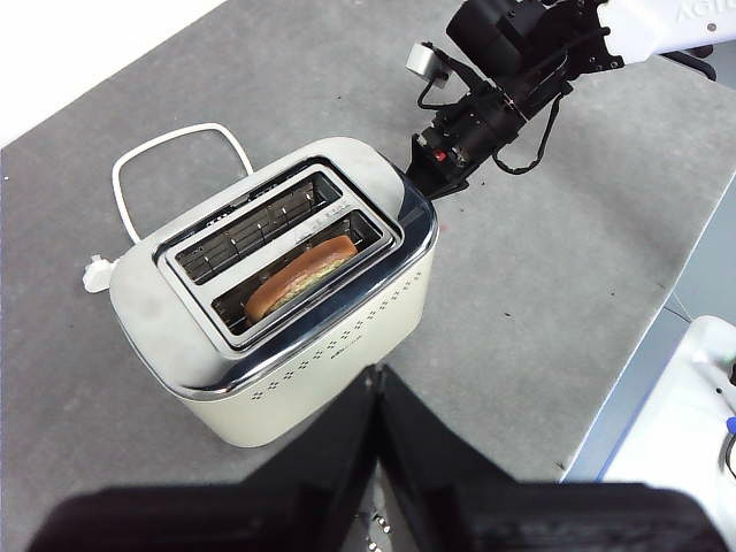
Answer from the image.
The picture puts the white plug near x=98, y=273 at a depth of 57 centimeters.
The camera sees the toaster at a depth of 36 centimeters.
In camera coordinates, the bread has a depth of 40 centimeters.
